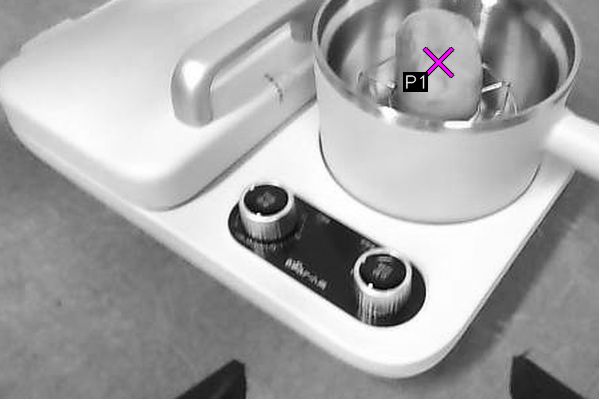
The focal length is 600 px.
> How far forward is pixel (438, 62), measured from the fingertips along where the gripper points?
0.255 metres
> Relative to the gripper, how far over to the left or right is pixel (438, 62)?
Right: 0.035 metres
